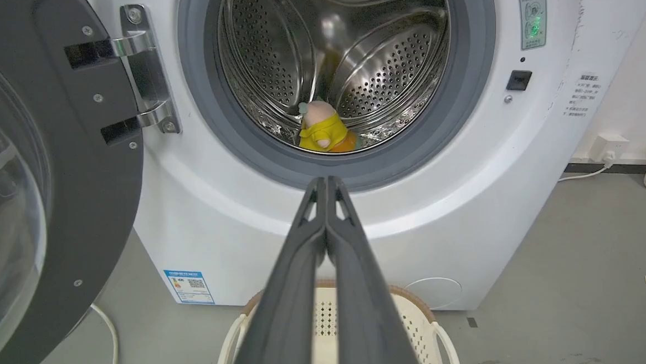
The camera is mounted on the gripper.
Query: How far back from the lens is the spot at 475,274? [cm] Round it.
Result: 46
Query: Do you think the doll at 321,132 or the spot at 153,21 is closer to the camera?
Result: spot at 153,21
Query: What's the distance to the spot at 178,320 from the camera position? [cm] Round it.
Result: 56
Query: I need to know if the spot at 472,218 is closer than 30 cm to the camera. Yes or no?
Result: no
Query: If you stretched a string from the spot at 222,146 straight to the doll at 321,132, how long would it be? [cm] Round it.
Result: 20
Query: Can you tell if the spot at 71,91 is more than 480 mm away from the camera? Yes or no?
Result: no
